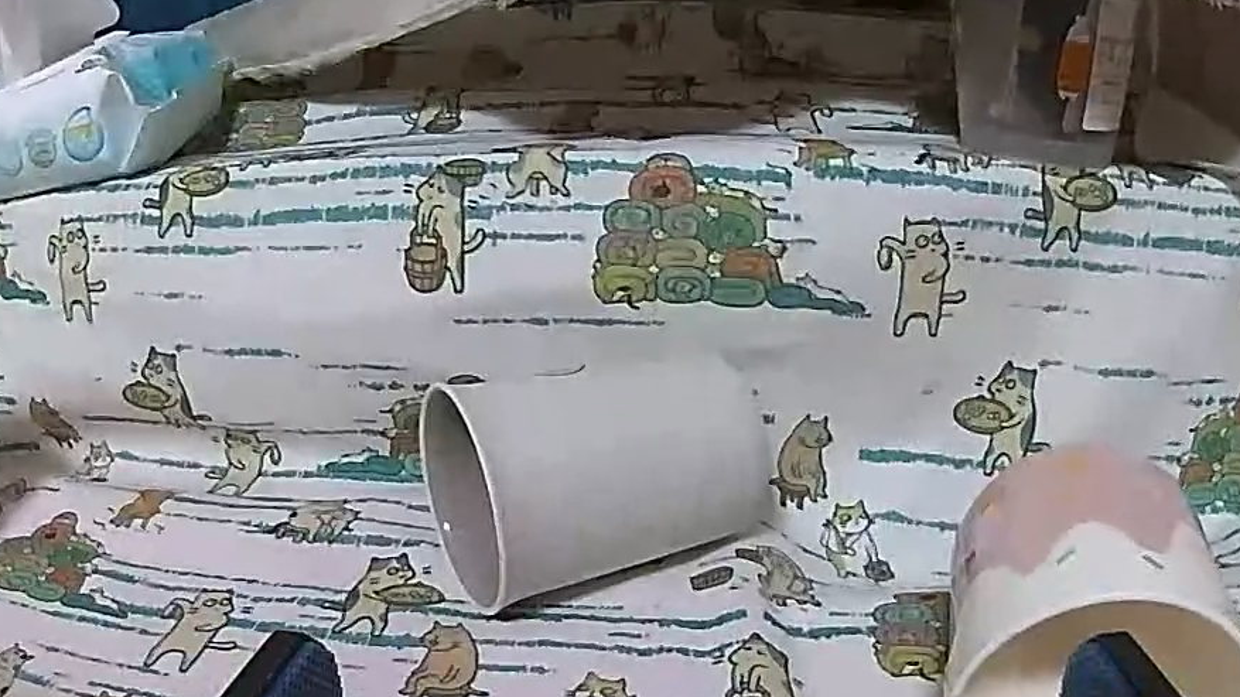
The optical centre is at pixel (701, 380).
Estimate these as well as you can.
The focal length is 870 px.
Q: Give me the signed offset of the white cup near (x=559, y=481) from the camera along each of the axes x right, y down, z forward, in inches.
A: [-1.8, 1.2, 10.7]
